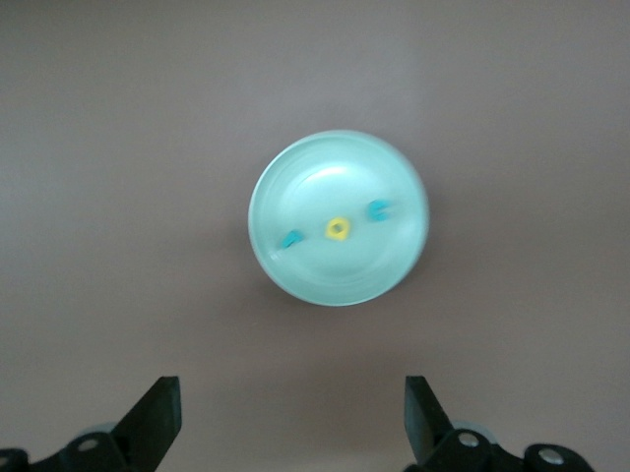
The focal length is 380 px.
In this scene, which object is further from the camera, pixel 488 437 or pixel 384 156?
pixel 488 437

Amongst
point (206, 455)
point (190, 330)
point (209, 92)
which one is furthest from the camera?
point (206, 455)

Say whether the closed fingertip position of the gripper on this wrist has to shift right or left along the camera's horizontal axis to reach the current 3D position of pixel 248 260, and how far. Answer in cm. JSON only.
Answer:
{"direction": "left", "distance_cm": 7.4}

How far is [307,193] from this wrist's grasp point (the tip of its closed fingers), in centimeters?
29.9

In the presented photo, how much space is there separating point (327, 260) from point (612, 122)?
35.6 cm

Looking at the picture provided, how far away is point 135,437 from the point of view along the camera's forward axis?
11.4cm

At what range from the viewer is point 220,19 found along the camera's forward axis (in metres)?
0.404

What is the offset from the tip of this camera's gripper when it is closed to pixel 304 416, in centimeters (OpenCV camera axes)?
(-0.8, 17.3, 34.2)

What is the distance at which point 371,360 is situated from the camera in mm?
488

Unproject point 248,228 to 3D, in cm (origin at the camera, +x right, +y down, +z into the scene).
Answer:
(-8.2, -1.4, 45.3)

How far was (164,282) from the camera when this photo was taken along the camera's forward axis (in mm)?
469

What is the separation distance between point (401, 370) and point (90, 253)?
1.360 ft

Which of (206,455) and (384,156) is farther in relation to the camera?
(206,455)

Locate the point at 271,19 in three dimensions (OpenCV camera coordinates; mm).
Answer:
(-50, -236, 404)

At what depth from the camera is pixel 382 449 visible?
0.516 meters

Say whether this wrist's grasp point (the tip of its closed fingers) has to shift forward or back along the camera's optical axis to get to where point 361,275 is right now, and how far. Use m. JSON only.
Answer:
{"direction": "forward", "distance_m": 0.290}

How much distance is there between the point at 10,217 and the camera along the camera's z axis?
0.453 meters

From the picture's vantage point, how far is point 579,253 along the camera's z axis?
455 millimetres

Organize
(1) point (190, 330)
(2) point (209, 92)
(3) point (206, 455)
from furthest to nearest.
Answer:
(3) point (206, 455) > (1) point (190, 330) > (2) point (209, 92)

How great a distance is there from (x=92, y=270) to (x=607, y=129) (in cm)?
62.7

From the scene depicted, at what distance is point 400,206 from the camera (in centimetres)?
43.9

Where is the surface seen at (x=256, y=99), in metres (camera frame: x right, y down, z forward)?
(-0.068, -0.156, 0.421)

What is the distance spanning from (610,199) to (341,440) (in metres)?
0.451

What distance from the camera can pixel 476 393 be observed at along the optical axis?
0.496 m

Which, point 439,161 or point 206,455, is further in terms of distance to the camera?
point 206,455

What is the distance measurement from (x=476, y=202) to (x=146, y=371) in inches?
18.35

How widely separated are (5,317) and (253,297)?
1.045 feet
